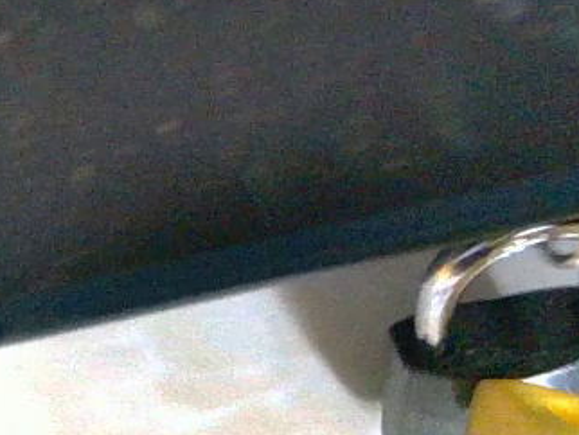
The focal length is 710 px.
Input: If I'm looking through this camera, how far away is the point at x=272, y=412 (centimetres)? Leave out the unit.
Output: 12.0
Input: How far back from the lens is the point at x=292, y=401 (centimetres)? Leave out the unit.
Output: 12.1
Input: Need the closer of the padlock located at x=497, y=340 and the point at x=315, y=283 to the camera.
Output: padlock located at x=497, y=340
Input: For this image, determine the depth of the point at x=400, y=432. Give it in centimetres. Leave out the unit.
Output: 10.4
Input: What's the 3D distance the padlock located at x=497, y=340 to the point at x=272, y=412 (centimetres)? Leave out the unit.
Output: 4.0
Input: What's the camera depth reading for the point at x=186, y=331 (centimetres)? Leave out the unit.
Output: 12.0
